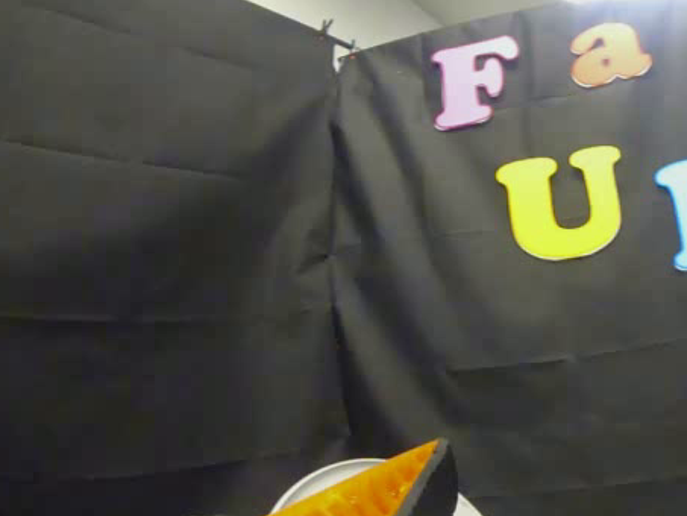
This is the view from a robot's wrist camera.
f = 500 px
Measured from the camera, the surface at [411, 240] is 1.32 m away.
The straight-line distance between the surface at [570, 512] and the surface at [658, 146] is 1.13 m.
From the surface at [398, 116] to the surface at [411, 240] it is 0.46 m.
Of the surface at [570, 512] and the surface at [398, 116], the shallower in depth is the surface at [570, 512].
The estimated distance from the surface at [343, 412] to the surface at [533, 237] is 0.72 m.
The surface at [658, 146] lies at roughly 1.05 m from the camera.
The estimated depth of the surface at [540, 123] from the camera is 1.27 m.
